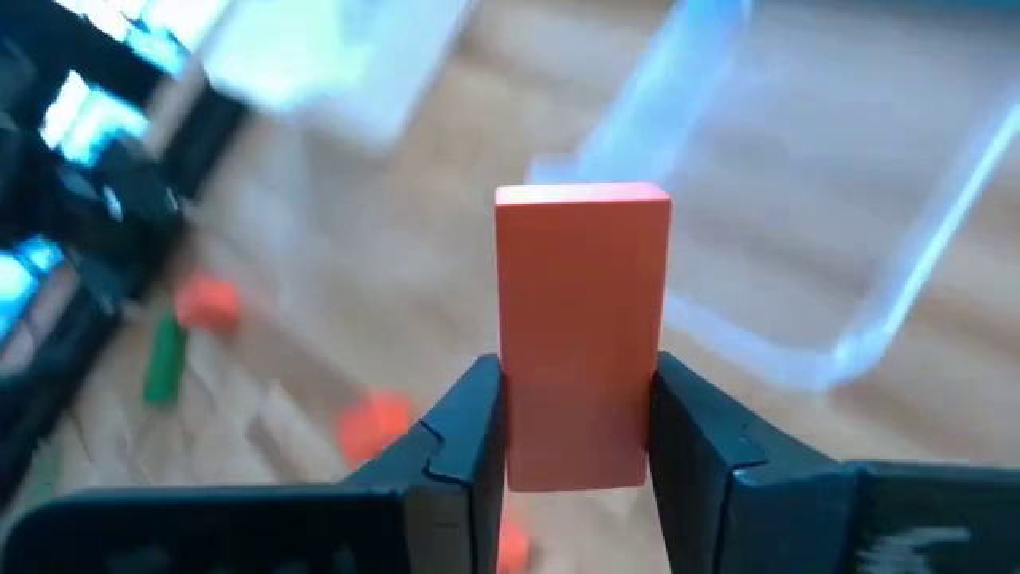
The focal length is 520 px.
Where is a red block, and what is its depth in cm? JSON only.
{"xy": [582, 233], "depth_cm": 8.7}
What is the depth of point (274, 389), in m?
0.38
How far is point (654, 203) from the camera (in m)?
0.09
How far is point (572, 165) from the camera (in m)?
0.32
